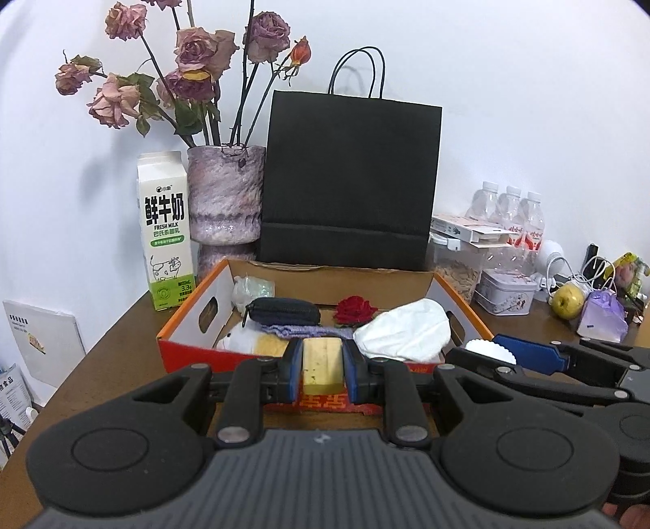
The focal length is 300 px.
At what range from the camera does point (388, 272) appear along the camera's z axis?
1.484ft

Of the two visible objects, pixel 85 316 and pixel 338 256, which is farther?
pixel 85 316

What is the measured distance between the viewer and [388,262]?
0.460 metres

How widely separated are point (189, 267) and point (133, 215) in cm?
24.4

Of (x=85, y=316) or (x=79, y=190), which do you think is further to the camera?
(x=85, y=316)

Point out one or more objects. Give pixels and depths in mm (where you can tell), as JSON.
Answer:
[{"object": "white cloth", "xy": [406, 330], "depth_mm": 298}, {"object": "black pouch", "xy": [284, 310], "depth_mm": 282}, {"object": "milk carton", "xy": [166, 232], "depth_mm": 390}, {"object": "red cardboard box", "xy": [187, 324], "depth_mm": 293}, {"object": "yellow block", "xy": [321, 363], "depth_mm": 129}, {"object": "purple pouch", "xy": [601, 318]}]

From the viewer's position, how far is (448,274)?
47.9 centimetres

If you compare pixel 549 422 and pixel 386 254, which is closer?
pixel 549 422

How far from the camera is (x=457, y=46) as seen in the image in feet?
1.420

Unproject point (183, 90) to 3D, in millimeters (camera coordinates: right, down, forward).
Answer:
(-172, -220, 294)

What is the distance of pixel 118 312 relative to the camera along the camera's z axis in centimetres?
61.3

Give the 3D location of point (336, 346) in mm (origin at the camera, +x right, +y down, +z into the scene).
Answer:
(6, 34, 135)

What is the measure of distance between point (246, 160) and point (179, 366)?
0.296 metres

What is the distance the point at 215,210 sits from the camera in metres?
0.411

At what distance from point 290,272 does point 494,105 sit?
520 millimetres

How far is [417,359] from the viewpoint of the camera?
266 mm

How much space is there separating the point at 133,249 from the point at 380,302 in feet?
1.687

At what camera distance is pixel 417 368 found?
0.240 m
